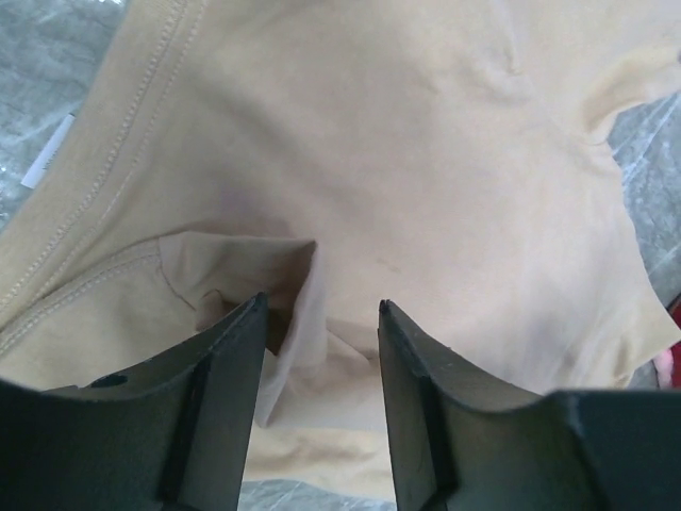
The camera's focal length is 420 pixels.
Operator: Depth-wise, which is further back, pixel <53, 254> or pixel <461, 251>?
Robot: pixel <461, 251>
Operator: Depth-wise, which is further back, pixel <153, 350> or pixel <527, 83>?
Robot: pixel <527, 83>
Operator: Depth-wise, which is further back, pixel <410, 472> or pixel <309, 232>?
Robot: pixel <309, 232>
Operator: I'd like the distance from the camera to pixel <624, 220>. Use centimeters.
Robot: 36.8
